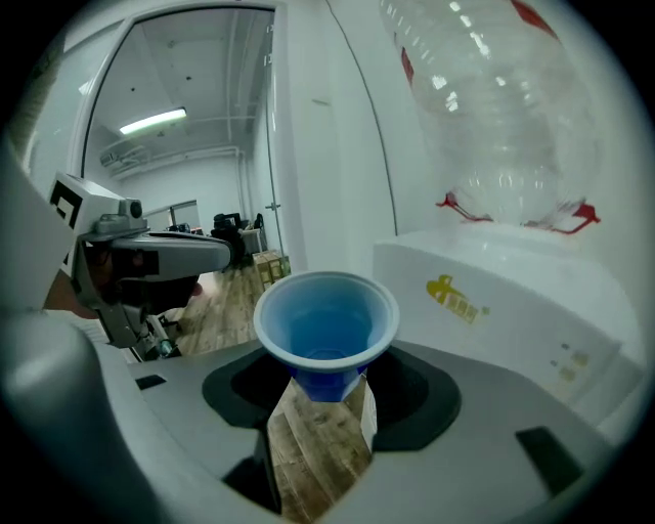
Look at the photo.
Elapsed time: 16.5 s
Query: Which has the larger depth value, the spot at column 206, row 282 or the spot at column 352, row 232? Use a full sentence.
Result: Measured from the camera, the farther of the spot at column 206, row 282 and the spot at column 352, row 232 is the spot at column 206, row 282.
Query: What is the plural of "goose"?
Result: geese
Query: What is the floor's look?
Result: wood planks
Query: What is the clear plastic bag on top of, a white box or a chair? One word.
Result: box
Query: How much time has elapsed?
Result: 16.5 s
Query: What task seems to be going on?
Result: holding or moving a cup
